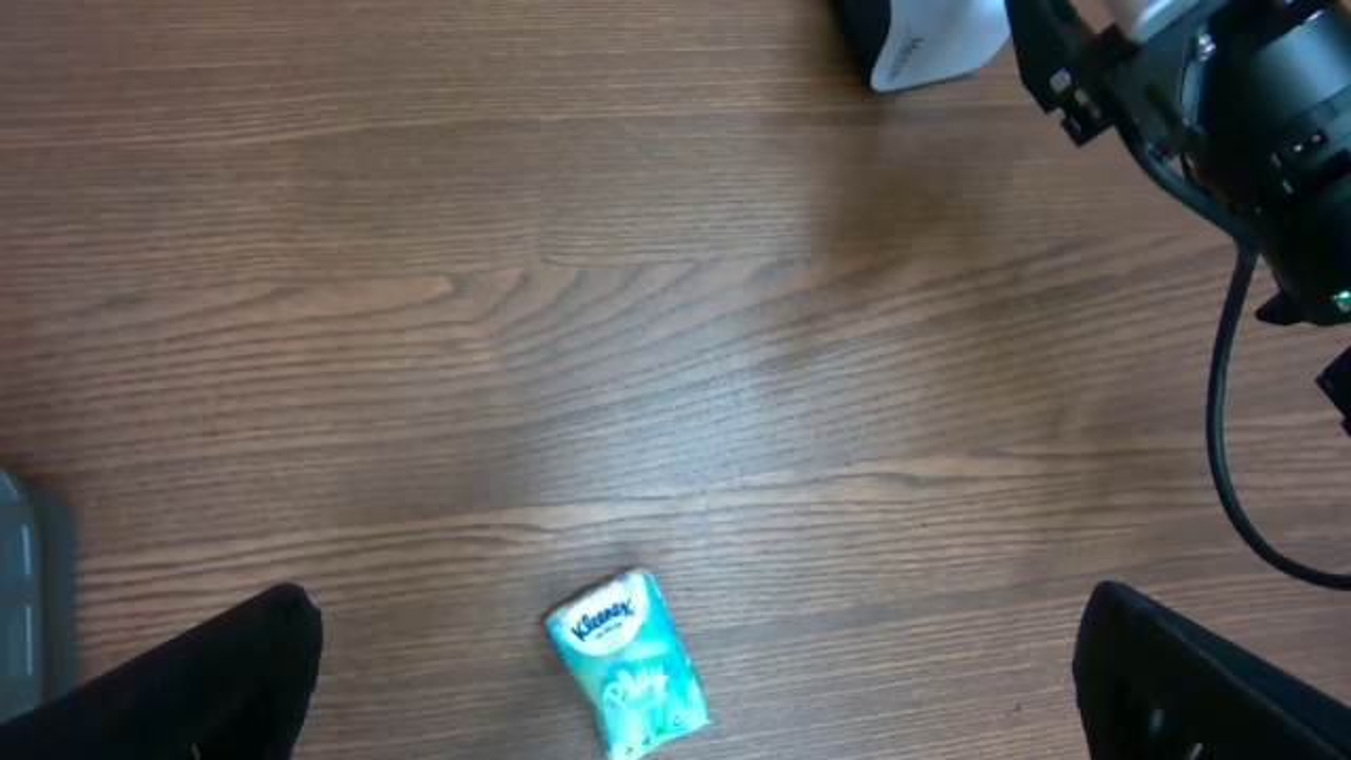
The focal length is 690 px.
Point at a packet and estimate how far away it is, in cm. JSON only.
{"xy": [613, 630], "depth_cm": 30.4}
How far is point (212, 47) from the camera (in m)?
0.361
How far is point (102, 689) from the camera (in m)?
0.061
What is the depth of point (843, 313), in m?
0.385
